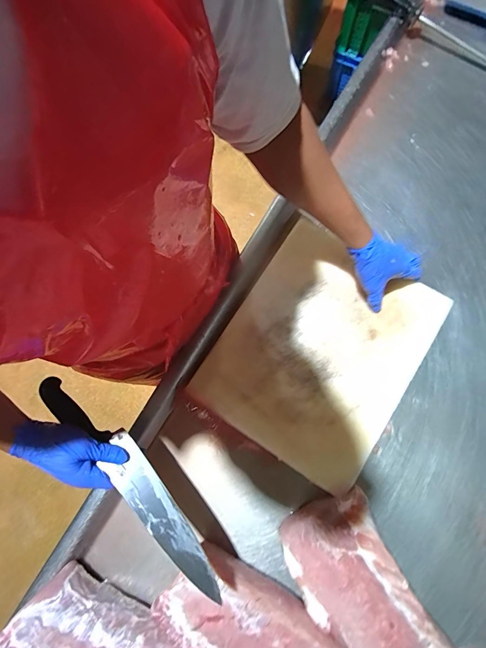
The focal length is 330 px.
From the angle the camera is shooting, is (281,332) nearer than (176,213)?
No

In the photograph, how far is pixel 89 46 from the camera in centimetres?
14.5

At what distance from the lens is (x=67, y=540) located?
508mm

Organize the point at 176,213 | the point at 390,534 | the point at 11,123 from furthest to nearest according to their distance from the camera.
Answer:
the point at 390,534
the point at 176,213
the point at 11,123

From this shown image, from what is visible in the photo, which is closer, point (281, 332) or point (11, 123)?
point (11, 123)

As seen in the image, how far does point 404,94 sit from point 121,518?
0.996 meters

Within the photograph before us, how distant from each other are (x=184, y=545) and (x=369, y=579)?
26.1 centimetres

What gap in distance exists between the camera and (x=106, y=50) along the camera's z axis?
0.150m

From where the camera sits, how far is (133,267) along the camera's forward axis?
0.747 ft

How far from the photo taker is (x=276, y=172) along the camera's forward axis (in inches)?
17.34

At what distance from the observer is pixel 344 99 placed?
2.243 feet

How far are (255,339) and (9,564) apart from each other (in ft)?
5.012

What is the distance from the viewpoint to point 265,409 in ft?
1.791

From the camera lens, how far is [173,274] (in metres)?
0.290

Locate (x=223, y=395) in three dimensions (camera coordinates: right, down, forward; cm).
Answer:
(-3.3, 12.1, 55.3)

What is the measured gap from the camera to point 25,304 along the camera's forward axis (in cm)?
19.0

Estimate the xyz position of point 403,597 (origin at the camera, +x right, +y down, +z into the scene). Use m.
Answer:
(0.218, 0.371, 0.447)

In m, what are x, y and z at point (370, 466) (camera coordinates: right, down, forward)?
(0.209, 0.233, 0.538)

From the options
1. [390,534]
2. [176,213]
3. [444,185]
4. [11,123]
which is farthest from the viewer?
[444,185]

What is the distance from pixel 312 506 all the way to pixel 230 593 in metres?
0.160

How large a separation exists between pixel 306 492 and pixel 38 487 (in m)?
1.366

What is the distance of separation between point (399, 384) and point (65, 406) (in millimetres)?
514
